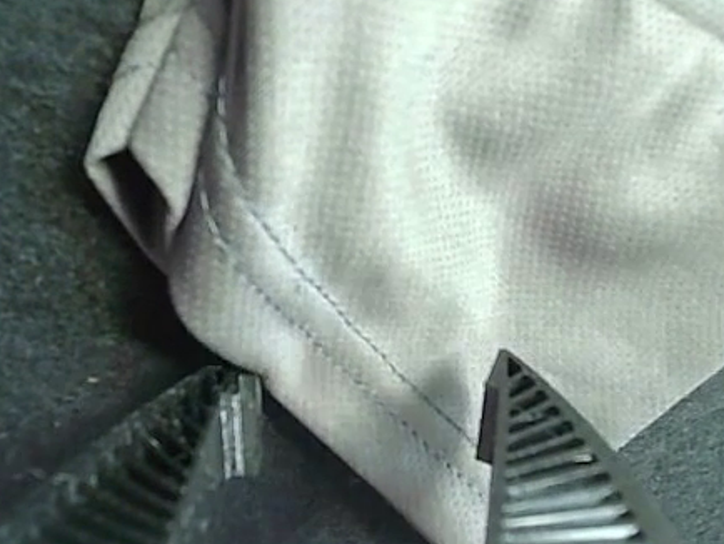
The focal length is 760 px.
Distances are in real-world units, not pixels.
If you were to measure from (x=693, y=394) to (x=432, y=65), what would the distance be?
0.378 feet

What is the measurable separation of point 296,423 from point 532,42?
8.1cm

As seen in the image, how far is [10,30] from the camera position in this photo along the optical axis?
0.335ft

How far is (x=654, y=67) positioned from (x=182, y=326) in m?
0.10

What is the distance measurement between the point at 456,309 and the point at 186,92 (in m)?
0.06

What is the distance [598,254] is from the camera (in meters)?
0.15

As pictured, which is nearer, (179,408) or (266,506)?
(179,408)

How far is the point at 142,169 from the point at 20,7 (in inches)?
1.18

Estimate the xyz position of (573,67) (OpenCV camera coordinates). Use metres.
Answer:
(0.035, -0.035, 0.131)

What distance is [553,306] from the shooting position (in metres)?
0.15

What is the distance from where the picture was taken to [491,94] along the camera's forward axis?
12.9 cm

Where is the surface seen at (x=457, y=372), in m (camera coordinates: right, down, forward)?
(0.018, 0.019, 0.145)

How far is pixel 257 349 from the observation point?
13.3 cm

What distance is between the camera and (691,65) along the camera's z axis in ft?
0.49

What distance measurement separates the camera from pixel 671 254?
0.16m

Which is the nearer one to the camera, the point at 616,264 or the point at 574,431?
the point at 574,431

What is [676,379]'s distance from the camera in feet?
0.58

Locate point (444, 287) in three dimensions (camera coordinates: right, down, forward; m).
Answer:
(0.015, 0.003, 0.140)

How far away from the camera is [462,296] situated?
14.3cm

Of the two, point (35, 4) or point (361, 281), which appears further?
point (361, 281)
